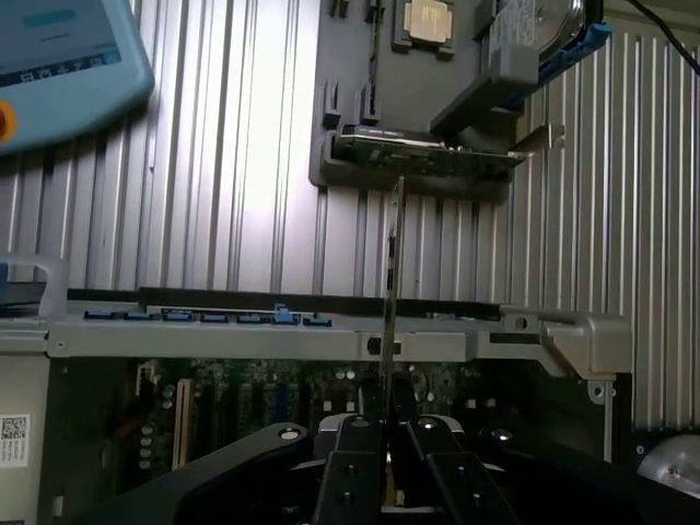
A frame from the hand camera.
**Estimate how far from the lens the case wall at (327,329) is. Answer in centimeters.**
About 24.2 centimeters from the camera.

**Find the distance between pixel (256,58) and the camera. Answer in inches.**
Somewhere near 15.9 inches.

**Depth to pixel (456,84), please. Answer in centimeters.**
It's roughly 43.5 centimeters from the lens.

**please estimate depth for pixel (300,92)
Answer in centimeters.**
Close to 41.1 centimeters.

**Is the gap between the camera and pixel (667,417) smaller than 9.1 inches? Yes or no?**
No.

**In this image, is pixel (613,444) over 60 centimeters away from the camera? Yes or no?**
No.

